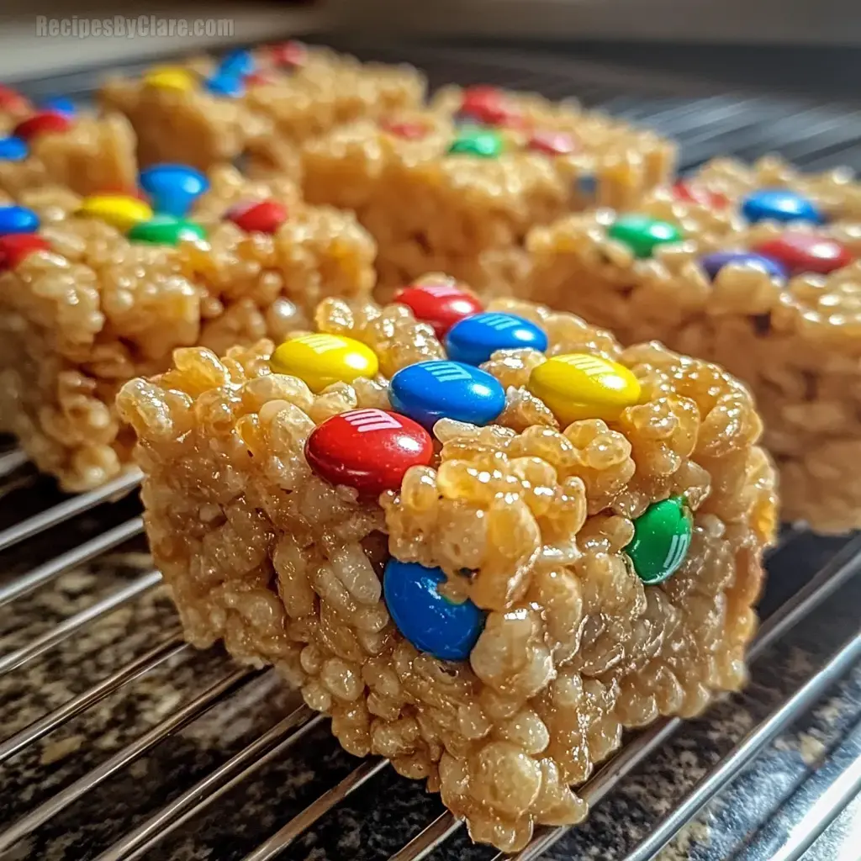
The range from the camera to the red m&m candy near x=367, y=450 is 8 inches.
